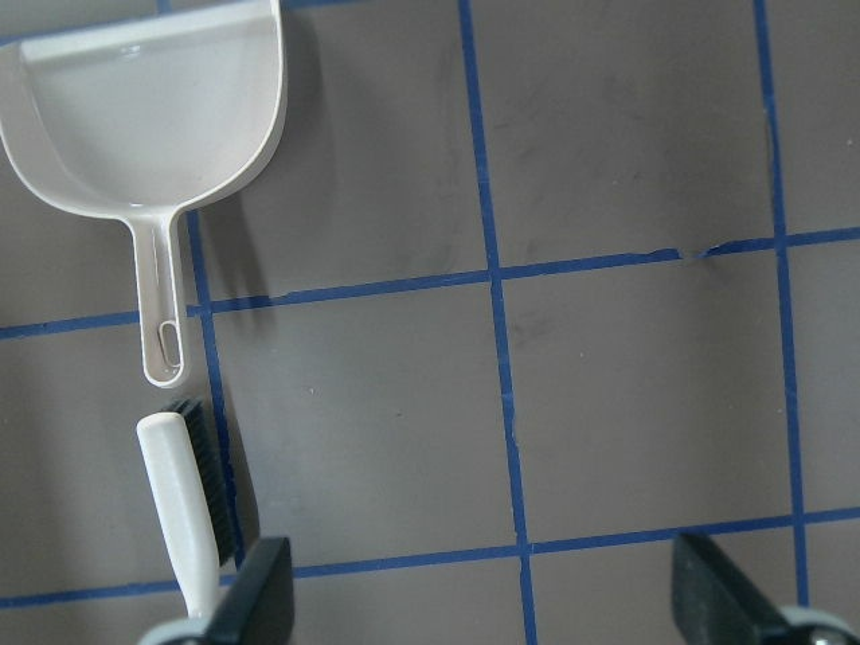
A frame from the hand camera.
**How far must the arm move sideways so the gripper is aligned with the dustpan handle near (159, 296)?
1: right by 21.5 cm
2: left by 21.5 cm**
2: left by 21.5 cm

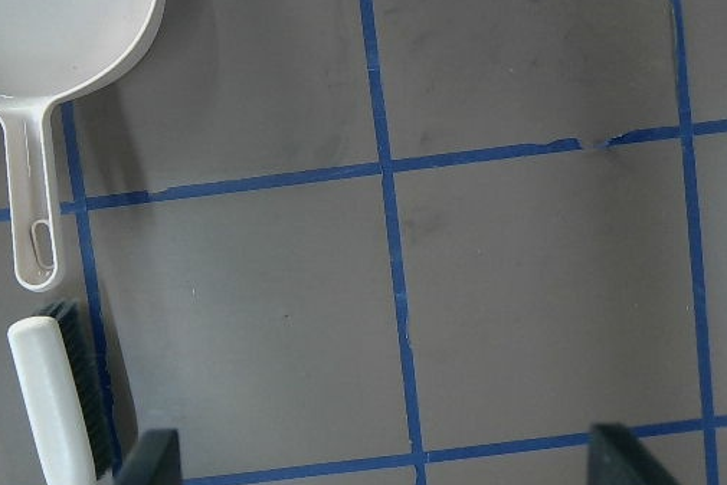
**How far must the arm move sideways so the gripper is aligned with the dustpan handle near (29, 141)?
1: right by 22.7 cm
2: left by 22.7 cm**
2: left by 22.7 cm

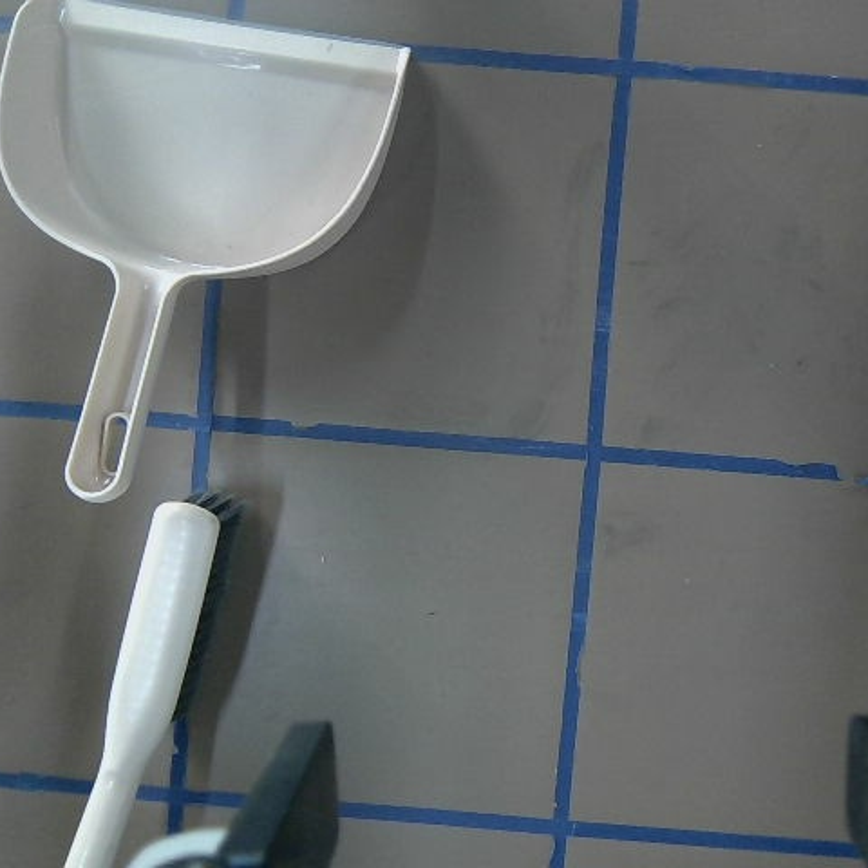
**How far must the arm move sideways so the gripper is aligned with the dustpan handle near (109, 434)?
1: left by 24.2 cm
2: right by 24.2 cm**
1: left by 24.2 cm

